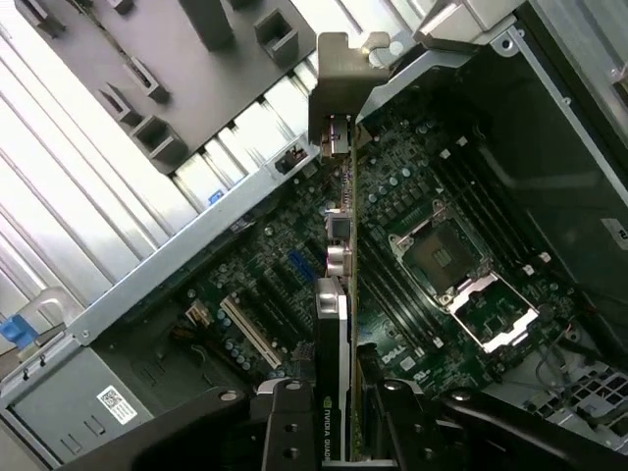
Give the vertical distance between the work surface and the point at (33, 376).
17.0 cm.
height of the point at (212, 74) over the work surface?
0.0 cm.
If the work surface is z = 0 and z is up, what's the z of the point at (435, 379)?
1.6 cm.
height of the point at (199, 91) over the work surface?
0.0 cm.
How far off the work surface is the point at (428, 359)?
1.7 cm.
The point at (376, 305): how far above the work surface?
1.8 cm.
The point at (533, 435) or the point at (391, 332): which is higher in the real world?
The point at (533, 435).
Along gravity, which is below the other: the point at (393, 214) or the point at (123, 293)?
The point at (393, 214).
